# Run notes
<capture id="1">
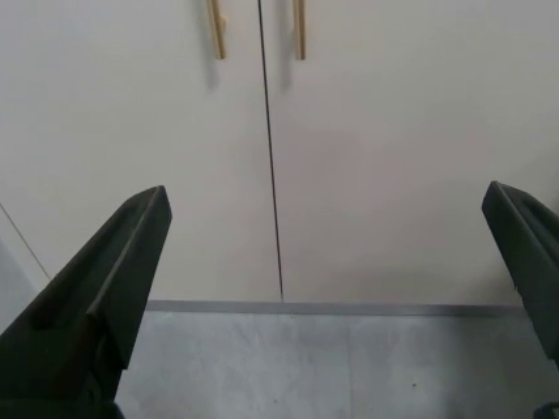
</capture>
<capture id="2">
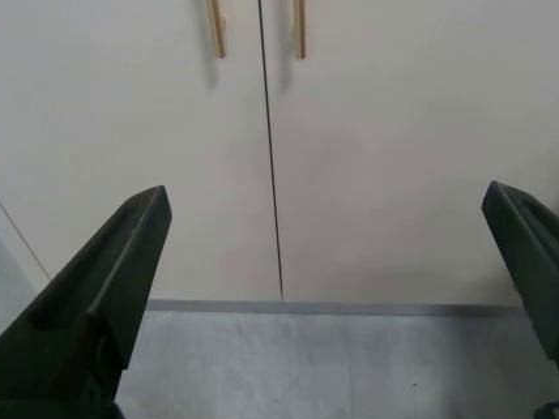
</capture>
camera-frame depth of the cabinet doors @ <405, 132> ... 516 millimetres.
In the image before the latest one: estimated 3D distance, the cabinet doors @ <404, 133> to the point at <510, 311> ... 533 millimetres.
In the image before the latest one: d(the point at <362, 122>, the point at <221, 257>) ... 323 millimetres.
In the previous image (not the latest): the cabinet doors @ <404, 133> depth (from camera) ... 517 millimetres.
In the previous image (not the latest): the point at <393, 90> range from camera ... 479 millimetres.
